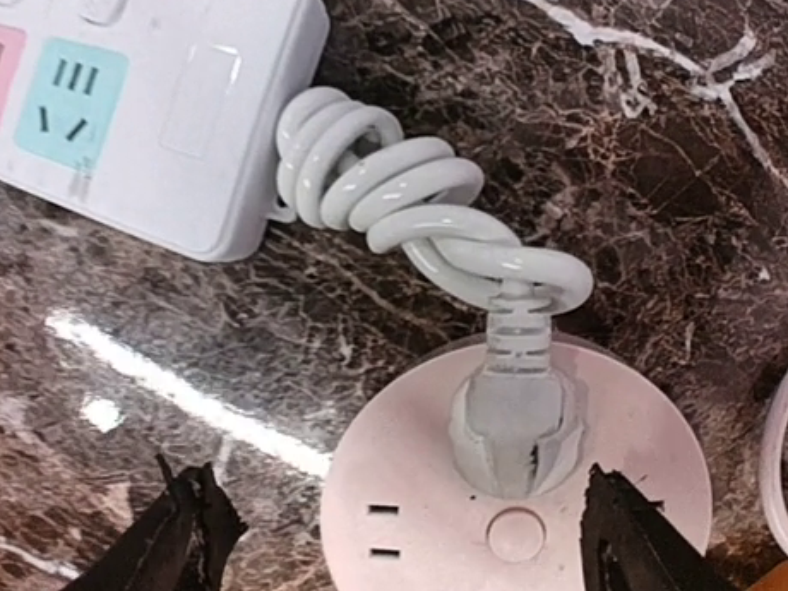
(1) What is the lateral distance, with direction, from the gripper tips to the white socket strip located at (113, 79)? No need to be exact.
Solution: 8 cm left
(2) Does the TCP fall short of the white socket strip located at (113, 79) after 10 cm along its heading?
Solution: no
